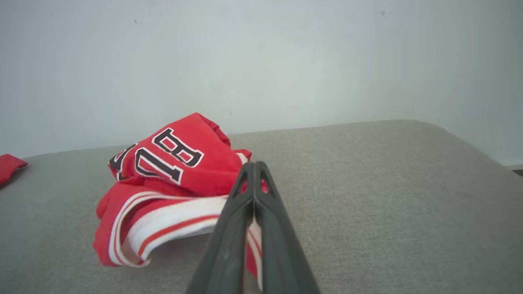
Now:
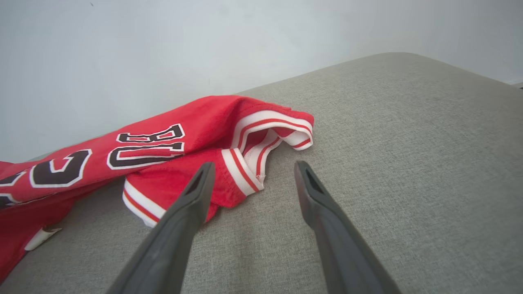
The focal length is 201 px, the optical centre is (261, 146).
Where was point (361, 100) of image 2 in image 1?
[389, 179]
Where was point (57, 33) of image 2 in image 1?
[95, 40]
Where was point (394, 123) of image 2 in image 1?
[424, 219]
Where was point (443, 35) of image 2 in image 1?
[468, 107]
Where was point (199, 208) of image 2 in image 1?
on the gripper
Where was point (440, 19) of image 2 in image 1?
[467, 92]
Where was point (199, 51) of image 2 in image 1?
[228, 82]
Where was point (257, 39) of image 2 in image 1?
[286, 82]
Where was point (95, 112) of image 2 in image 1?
[113, 119]
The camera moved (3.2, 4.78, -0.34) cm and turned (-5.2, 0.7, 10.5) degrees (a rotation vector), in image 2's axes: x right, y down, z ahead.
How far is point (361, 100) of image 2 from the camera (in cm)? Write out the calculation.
Match in image 1: (389, 179)
Lens distortion: small
Without the rotation = (389, 179) rotated by (5.2, -0.7, -10.5) degrees = (387, 137)
Disparity in y = 137 − 100 = 37 px
Pixels from centre = 137 − 146 = -9 px
Depth = (focal length × move down − pixels from centre × move ahead) ÷ disparity = (201 × 4.78 − (-9) × (-0.34)) ÷ 37 = (960.78 − 3.06) ÷ 37 = 957.72 ÷ 37 = 25.9 cm
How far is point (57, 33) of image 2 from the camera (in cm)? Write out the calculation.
Match in image 1: (95, 40)
Lens distortion: too large to triangulate
Estimated depth ≈ 43.8 cm
